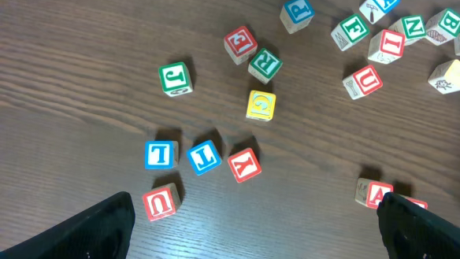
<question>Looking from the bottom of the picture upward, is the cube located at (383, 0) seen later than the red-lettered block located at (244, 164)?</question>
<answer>yes</answer>
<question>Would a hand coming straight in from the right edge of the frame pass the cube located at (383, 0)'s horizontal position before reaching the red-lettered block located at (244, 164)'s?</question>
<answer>yes</answer>
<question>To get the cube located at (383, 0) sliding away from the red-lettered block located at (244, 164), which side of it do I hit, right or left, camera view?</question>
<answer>left</answer>
